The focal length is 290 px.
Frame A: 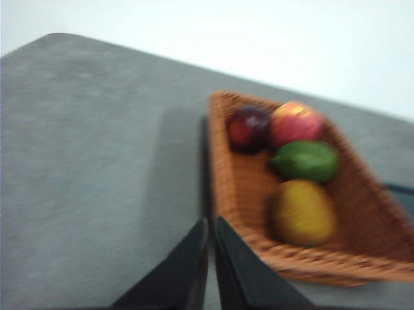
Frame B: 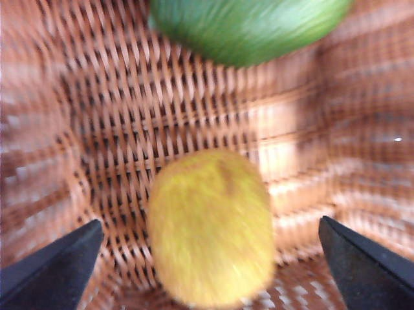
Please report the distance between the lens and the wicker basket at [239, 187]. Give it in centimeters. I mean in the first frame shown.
34.6 centimetres
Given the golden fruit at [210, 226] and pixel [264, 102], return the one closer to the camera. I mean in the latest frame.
the golden fruit at [210, 226]
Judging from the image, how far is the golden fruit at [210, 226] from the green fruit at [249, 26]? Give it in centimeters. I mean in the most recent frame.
7.5 centimetres
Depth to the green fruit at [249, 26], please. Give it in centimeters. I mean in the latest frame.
10.7 centimetres
